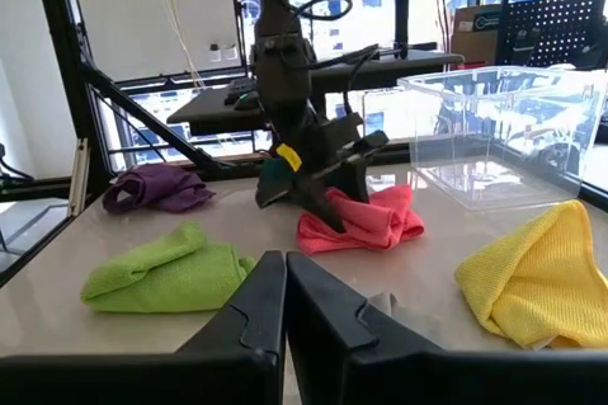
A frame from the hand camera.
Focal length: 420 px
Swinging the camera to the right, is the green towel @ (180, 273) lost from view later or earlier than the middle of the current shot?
earlier

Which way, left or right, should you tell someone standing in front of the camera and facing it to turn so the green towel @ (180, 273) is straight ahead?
right

